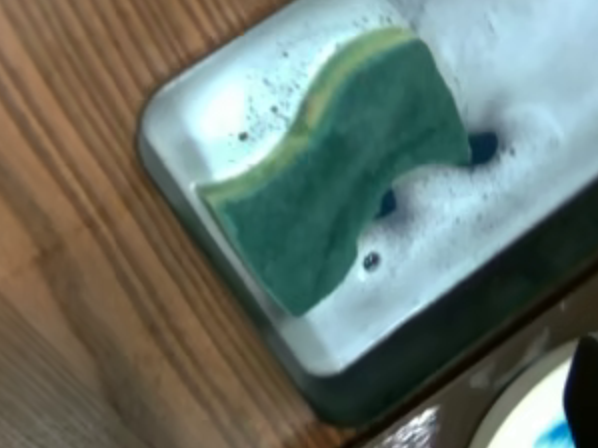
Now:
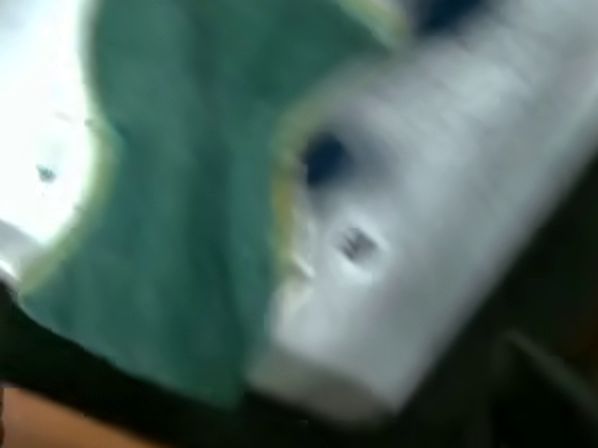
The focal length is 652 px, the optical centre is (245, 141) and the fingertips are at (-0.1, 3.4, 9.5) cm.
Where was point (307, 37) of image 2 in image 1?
[444, 137]
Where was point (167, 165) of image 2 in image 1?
[353, 166]
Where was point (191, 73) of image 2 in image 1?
[391, 125]
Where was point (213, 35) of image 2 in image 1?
[411, 113]
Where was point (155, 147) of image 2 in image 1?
[353, 153]
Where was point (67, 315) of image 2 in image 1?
[242, 225]
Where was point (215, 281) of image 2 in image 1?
[333, 243]
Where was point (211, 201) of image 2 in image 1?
[353, 199]
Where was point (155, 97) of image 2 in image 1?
[368, 127]
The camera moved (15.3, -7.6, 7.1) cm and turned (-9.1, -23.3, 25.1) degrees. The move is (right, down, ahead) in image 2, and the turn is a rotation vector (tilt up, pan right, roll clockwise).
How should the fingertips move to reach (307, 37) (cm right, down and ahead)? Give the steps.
In image 1: (444, 137)
Lens distortion: small
Without the rotation = (444, 137) rotated by (9.1, 23.3, -25.1) degrees = (744, -157)
Disparity in x = 744 - 307 = 437 px
Pixels from centre = 744 - 245 = 499 px
Depth = (focal length · move right - pixels from centre · move ahead) / disparity = (652 · 15.3 - 499 · 7.1) / 437 = (9975.6 - 3542.9) / 437 = 6432.7 / 437 = 14.7 cm
Right of the camera = (x - centre x) · depth / focal length = (307 - 245) · 14.7 / 652 = 1.4 cm
Down from the camera = (y - centre y) · depth / focal length = (37 - 141) · 14.7 / 652 = -2.3 cm
From the fingertips = (right, down, depth) - fingertips = (1.4, -2.3, 14.7) - (-0.1, 3.4, 9.5) = (1.5, -5.7, 5.2) cm
Would the fingertips close on that exact spot? no
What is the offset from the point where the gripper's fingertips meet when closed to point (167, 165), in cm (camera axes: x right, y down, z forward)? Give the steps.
In image 1: (353, 166)
Lens distortion: small
Without the rotation = (353, 166) rotated by (9.1, 23.3, -25.1) degrees = (634, -63)
Disparity in x = 634 - 167 = 467 px
Pixels from centre = 634 - 245 = 389 px
Depth = (focal length · move right - pixels from centre · move ahead) / disparity = (652 · 15.3 - 389 · 7.1) / 467 = (9975.6 - 2761.9) / 467 = 7213.7 / 467 = 15.4 cm
Right of the camera = (x - centre x) · depth / focal length = (167 - 245) · 15.4 / 652 = -1.8 cm
Down from the camera = (y - centre y) · depth / focal length = (165 - 141) · 15.4 / 652 = 0.6 cm
From the fingertips = (right, down, depth) - fingertips = (-1.8, 0.6, 15.4) - (-0.1, 3.4, 9.5) = (-1.7, -2.8, 5.9) cm
Would the fingertips close on that exact spot? no
